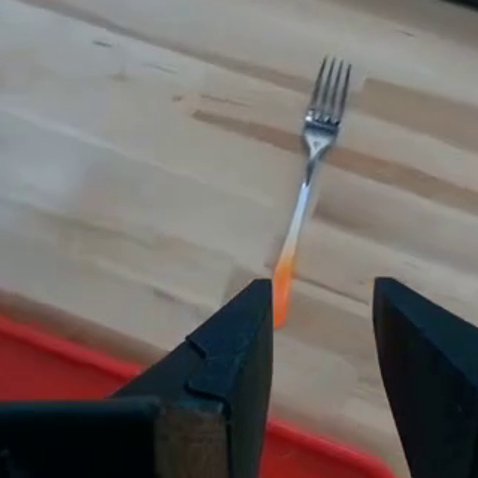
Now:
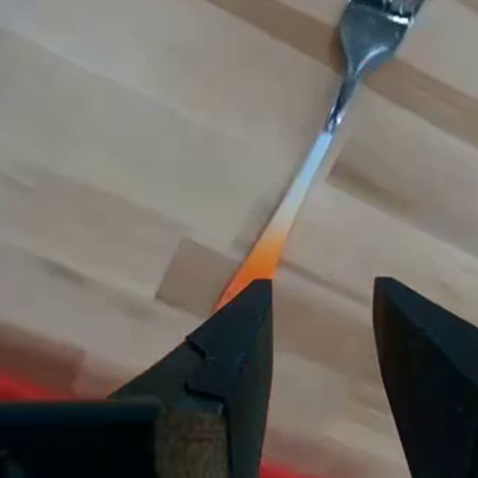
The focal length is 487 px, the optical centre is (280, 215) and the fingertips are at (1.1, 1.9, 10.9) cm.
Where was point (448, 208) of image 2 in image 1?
[390, 226]
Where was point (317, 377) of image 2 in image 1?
[331, 364]
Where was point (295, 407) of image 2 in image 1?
[312, 390]
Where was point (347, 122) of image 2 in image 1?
[317, 182]
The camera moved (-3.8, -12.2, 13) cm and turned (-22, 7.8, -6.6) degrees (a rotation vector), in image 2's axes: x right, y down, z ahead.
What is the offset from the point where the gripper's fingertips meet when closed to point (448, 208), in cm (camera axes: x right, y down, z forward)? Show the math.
Same point in image 1: (390, 226)
Lens distortion: small
Corrected for the turn = (390, 226) rotated by (22, -7.8, 6.6) degrees = (335, 43)
Parallax in y = 43 - 208 = -165 px
Pixels from centre = 43 - 215 = -172 px
Depth = (focal length · move down - pixels from centre · move ahead) / parallax = (487 · (-12.2) - (-172) · 13) / (-165) = (-5941.4 - (-2236)) / (-165) = -3705.4 / (-165) = 22.5 cm
Right of the camera = (x - centre x) · depth / focal length = (448 - 280) · 22.5 / 487 = 7.8 cm
Down from the camera = (y - centre y) · depth / focal length = (208 - 215) · 22.5 / 487 = -0.3 cm
From the fingertips = (right, down, depth) - fingertips = (7.8, -0.3, 22.5) - (1.1, 1.9, 10.9) = (6.7, -2.2, 11.6) cm
Between the fingers? no
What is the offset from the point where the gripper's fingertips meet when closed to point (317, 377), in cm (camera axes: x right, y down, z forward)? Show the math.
Same point in image 1: (331, 364)
Lens distortion: small
Corrected for the turn = (331, 364) rotated by (22, -7.8, 6.6) degrees = (257, 173)
Parallax in y = 173 - 377 = -204 px
Pixels from centre = 173 - 215 = -42 px
Depth = (focal length · move down - pixels from centre · move ahead) / parallax = (487 · (-12.2) - (-42) · 13) / (-204) = (-5941.4 - (-546)) / (-204) = -5395.4 / (-204) = 26.4 cm
Right of the camera = (x - centre x) · depth / focal length = (317 - 280) · 26.4 / 487 = 2.0 cm
Down from the camera = (y - centre y) · depth / focal length = (377 - 215) · 26.4 / 487 = 8.8 cm
From the fingertips = (right, down, depth) - fingertips = (2.0, 8.8, 26.4) - (1.1, 1.9, 10.9) = (0.9, 6.9, 15.5) cm
Between the fingers? no
